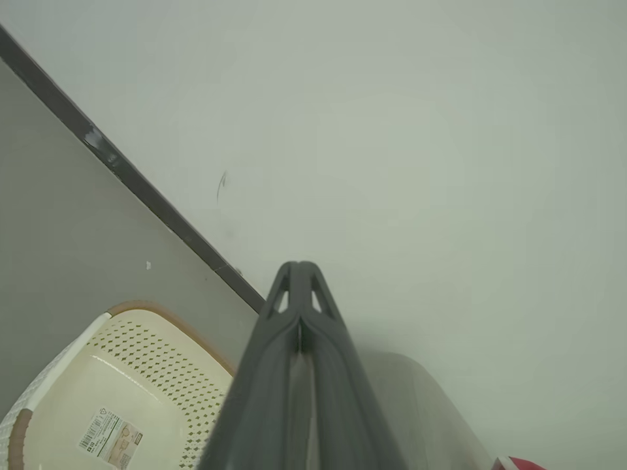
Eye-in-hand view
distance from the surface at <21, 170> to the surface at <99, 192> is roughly 12.2 centimetres
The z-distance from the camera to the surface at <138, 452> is 42.2 centimetres.
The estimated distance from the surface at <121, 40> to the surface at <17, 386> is 50.3 centimetres.
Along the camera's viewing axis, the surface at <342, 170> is 56.4 centimetres out.
